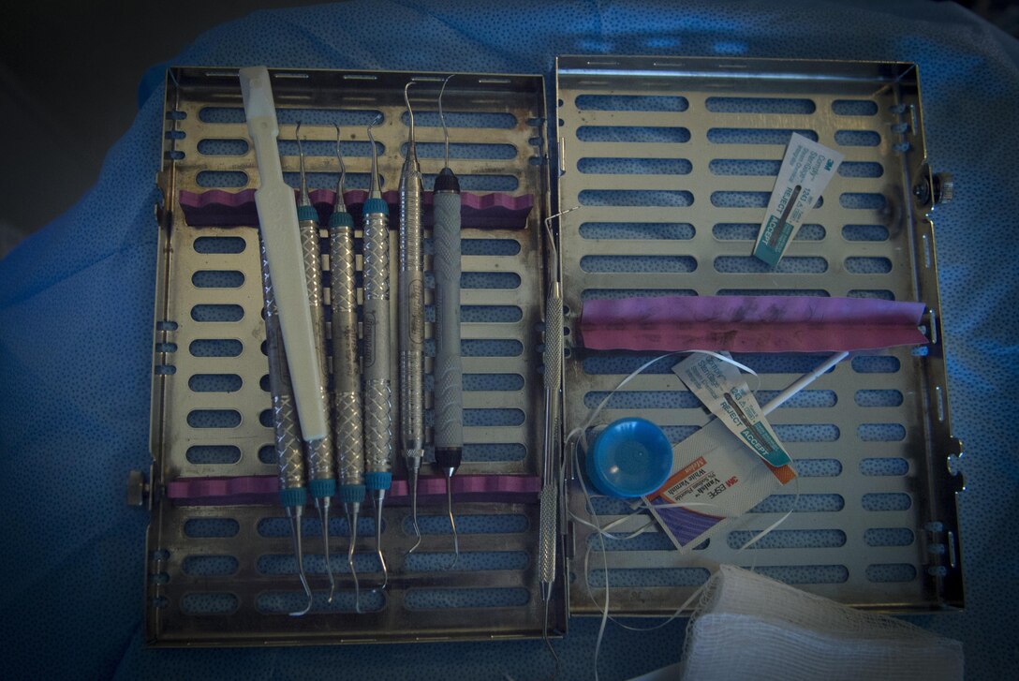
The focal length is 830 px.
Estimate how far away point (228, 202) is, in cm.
30.2
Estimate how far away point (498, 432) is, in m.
0.314
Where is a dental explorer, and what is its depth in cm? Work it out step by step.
Position in the image: (450, 328)
Endpoints: (447, 80), (454, 565)
Apparent size = √((454 − 447)² + (565 − 80)²) = 485 px
True size ≈ 17.4 cm
Depth = focal length × true size ÷ apparent size = 830 × 17.4 ÷ 485 = 29.8 cm
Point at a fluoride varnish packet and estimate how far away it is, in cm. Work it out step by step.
Position in the image: (718, 460)
Endpoints: (687, 550), (739, 372)
Apparent size = √((739 − 687)² + (550 − 372)²) = 185 px
True size ≈ 7.1 cm
Depth = focal length × true size ÷ apparent size = 830 × 7.1 ÷ 185 = 31.9 cm
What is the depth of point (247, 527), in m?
0.309
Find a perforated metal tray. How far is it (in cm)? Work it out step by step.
Position in the image: (231, 370)
Endpoints: (321, 639), (361, 72)
Apparent size = √((361 − 321)² + (639 − 72)²) = 568 px
True size ≈ 21.3 cm
Depth = focal length × true size ÷ apparent size = 830 × 21.3 ÷ 568 = 31.1 cm
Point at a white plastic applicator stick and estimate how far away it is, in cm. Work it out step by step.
Position in the image: (286, 253)
Endpoints: (252, 66), (313, 439)
Apparent size = √((313 − 252)² + (439 − 66)²) = 378 px
True size ≈ 12.8 cm
Depth = focal length × true size ÷ apparent size = 830 × 12.8 ÷ 378 = 28.1 cm
